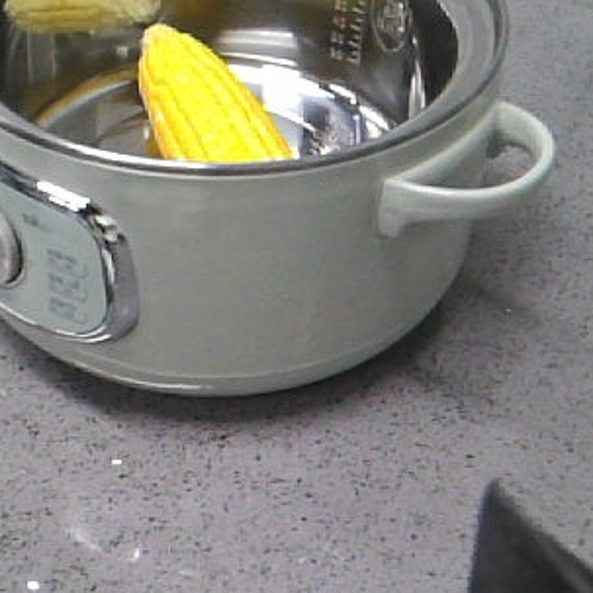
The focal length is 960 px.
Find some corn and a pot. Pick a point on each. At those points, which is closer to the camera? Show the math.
Corn: at (208, 118), depth ≈ 41.8 cm
Pot: at (179, 276), depth ≈ 34.9 cm
Comparison: 34.9 < 41.8
Answer: pot
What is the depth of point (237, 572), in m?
0.367
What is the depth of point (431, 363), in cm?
44.3
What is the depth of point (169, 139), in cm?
43.0
